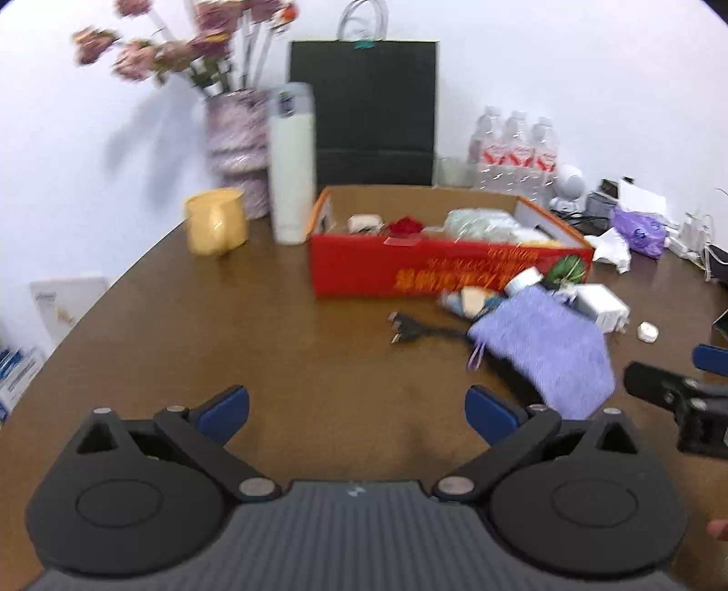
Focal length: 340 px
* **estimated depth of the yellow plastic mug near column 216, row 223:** 16.4 inches
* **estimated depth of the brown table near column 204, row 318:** 13.1 inches
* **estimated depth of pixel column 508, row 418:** 4.0 inches
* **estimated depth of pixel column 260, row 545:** 1.7 inches
